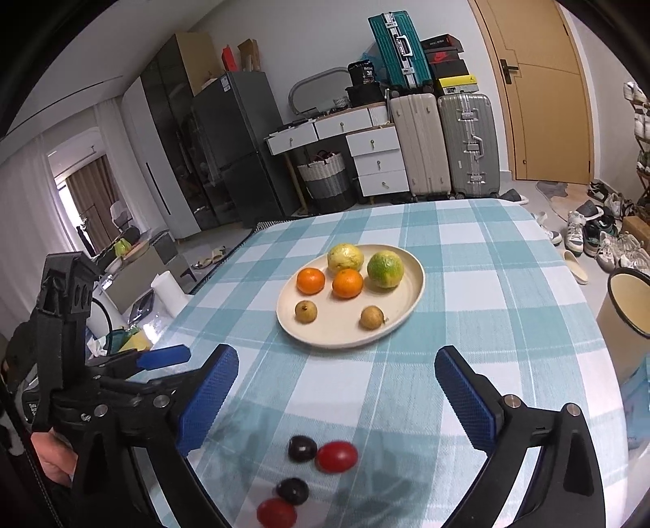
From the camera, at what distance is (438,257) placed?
35.4 cm

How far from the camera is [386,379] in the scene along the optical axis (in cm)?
22.7

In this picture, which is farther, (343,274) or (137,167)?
(137,167)

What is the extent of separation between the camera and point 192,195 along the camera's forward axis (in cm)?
237.2

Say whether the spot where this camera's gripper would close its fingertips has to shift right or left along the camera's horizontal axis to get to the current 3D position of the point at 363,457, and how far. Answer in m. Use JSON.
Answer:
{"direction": "right", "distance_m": 0.021}

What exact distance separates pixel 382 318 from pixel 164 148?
121.35 inches

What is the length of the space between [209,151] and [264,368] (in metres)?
2.450

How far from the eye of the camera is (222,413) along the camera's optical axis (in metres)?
0.236

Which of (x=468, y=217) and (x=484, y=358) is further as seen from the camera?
(x=468, y=217)

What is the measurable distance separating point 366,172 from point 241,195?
116.5 cm

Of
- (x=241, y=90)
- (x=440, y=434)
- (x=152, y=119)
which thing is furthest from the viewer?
(x=152, y=119)

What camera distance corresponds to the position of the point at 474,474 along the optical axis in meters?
0.125

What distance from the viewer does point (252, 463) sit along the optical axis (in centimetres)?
18.1

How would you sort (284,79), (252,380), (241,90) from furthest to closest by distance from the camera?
(284,79) → (241,90) → (252,380)

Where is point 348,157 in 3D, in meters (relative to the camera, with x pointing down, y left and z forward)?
(-0.959, -0.088, 1.773)

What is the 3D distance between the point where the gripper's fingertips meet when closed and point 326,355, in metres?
0.150

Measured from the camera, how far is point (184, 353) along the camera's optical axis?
0.703 feet

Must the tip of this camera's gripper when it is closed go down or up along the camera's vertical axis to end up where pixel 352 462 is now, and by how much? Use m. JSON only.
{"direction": "down", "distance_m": 0.100}

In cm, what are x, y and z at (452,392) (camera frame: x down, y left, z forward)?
(4.8, -5.0, 9.1)

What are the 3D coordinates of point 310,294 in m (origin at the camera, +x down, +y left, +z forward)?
(0.020, 0.038, 0.365)

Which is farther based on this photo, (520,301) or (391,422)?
(520,301)

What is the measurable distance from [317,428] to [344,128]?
1.711 m

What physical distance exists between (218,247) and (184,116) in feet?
4.752

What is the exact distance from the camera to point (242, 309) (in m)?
0.395

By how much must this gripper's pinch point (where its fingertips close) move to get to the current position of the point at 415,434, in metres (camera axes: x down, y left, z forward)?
(0.091, -0.064, 0.043)

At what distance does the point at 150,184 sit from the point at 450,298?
3.597 metres

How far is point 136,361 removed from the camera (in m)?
0.169
